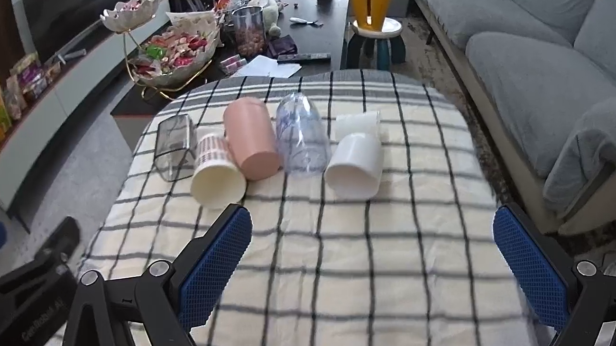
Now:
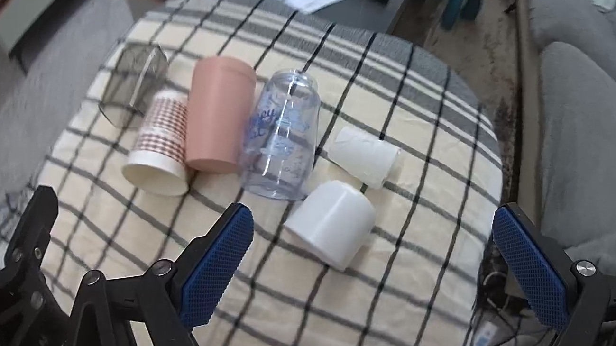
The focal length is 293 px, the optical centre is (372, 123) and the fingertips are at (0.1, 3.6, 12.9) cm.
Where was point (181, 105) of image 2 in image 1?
[223, 139]
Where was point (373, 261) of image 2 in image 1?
[398, 188]
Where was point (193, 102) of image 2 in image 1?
[230, 133]
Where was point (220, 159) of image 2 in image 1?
[266, 152]
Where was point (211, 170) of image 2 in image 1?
[258, 176]
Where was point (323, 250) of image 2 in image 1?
[358, 165]
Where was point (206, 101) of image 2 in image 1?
[242, 124]
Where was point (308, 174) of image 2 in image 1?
[328, 156]
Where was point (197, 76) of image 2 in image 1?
[227, 115]
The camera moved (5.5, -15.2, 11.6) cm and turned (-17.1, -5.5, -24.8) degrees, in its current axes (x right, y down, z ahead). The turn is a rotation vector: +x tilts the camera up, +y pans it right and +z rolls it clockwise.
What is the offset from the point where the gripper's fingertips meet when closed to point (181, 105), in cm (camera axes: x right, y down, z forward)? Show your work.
Match in image 1: (223, 139)
Lens distortion: large, but it mostly cancels out here
Without the rotation = (223, 139) rotated by (17.1, 5.5, 24.8) degrees = (275, -6)
Parallax in y = -6 - 105 = -111 px
Pixels from centre = -6 - 123 = -129 px
Depth = (focal length * move down - pixels from centre * move ahead) / parallax = (293 * (-15.2) - (-129) * 11.6) / (-111) = (-4453.6 - (-1496.4)) / (-111) = -2957.2 / (-111) = 26.6 cm
Right of the camera ≈ -20.5 cm
Down from the camera ≈ -1.9 cm
Offset = (right, down, depth) - fingertips = (-20.5, -1.9, 26.6) - (0.1, 3.6, 12.9) = (-20.6, -5.5, 13.7) cm
Between the fingers? no
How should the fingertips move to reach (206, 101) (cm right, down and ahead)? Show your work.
Match in image 1: (242, 124)
Lens distortion: large, but it mostly cancels out here
Without the rotation = (242, 124) rotated by (17.1, 5.5, 24.8) degrees = (297, -14)
Parallax in y = -14 - 101 = -115 px
Pixels from centre = -14 - 123 = -137 px
Depth = (focal length * move down - pixels from centre * move ahead) / parallax = (293 * (-15.2) - (-137) * 11.6) / (-115) = (-4453.6 - (-1589.2)) / (-115) = -2864.4 / (-115) = 24.9 cm
Right of the camera ≈ -16.0 cm
Down from the camera ≈ -2.1 cm
Offset = (right, down, depth) - fingertips = (-16.0, -2.1, 24.9) - (0.1, 3.6, 12.9) = (-16.1, -5.7, 12.0) cm
Between the fingers? no
